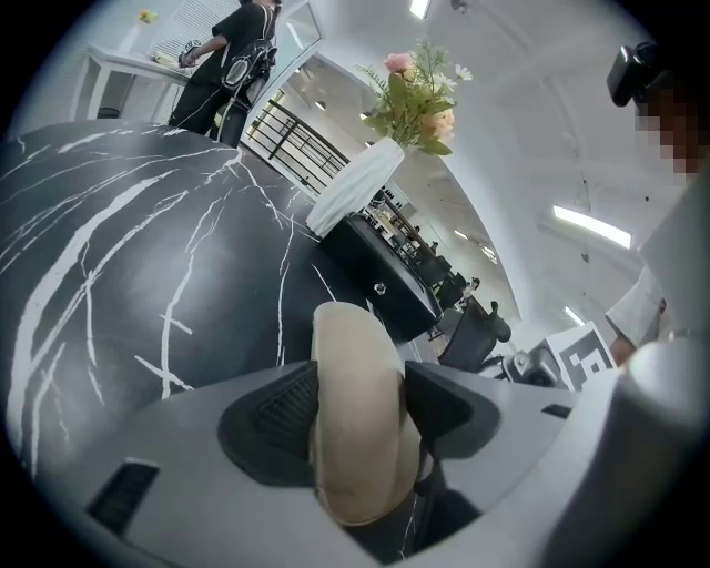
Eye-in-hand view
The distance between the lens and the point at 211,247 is 0.122 m.
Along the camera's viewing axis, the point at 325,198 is 0.272 m out.
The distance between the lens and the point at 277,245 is 0.199 m.
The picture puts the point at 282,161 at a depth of 2.556 m.
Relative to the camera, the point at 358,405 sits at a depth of 0.074 m.
